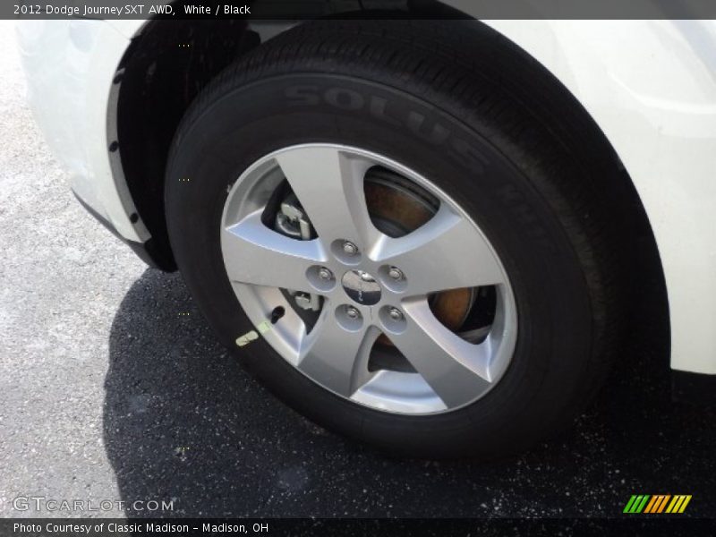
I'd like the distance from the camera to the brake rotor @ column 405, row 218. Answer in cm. 165.1cm
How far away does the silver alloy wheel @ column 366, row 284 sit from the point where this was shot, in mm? 1684mm
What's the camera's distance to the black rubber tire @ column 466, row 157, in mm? 1477mm
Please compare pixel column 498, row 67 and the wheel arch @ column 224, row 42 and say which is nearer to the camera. Pixel column 498, row 67
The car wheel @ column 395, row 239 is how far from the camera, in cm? 163.2cm
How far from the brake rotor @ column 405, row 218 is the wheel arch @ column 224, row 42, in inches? 17.8in
